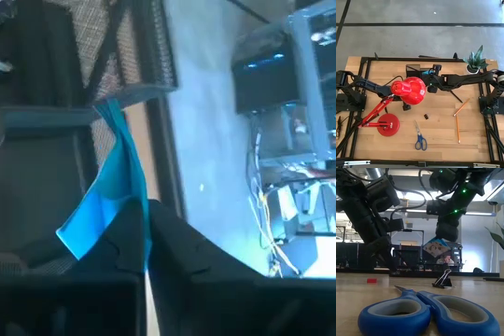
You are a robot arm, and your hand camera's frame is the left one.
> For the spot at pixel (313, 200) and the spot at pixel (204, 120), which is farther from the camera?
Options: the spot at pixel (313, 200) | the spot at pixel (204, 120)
the spot at pixel (313, 200)
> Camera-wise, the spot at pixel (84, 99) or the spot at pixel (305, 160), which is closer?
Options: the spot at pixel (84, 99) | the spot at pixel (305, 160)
the spot at pixel (84, 99)
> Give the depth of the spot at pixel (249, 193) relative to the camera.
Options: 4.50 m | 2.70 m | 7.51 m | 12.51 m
2.70 m
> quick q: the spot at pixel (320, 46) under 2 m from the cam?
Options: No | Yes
No
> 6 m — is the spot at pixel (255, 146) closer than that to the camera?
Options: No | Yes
Yes
